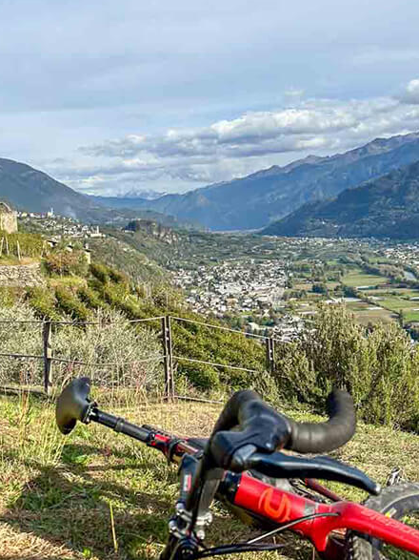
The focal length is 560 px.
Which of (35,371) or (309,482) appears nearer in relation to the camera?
(309,482)

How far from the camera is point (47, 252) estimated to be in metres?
40.2

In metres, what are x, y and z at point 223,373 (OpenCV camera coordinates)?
(0.48, 3.58, 21.79)

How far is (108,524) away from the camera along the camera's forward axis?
2732 millimetres

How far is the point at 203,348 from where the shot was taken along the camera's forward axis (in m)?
28.2

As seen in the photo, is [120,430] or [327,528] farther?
[120,430]

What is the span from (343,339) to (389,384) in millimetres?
1219

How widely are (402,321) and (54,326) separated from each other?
42.7m

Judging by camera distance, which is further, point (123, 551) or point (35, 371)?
point (35, 371)

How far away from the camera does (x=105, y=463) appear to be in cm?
362

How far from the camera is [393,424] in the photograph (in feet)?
36.7

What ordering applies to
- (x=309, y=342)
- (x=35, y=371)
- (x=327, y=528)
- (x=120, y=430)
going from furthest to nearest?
(x=35, y=371) → (x=309, y=342) → (x=120, y=430) → (x=327, y=528)

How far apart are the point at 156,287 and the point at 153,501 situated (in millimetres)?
54801

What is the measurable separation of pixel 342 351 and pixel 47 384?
5.97 m

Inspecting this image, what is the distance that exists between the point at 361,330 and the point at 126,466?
954cm

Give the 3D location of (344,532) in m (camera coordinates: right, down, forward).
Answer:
(0.43, 0.82, 1.88)

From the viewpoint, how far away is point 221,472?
1479 mm

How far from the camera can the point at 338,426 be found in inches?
65.7

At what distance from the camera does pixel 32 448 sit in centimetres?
342

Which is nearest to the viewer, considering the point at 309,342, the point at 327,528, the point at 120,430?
the point at 327,528

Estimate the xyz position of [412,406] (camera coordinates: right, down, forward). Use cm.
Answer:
(397, 251, 1162)

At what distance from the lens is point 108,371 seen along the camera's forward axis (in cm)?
1083

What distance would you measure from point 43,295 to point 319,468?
30.3m
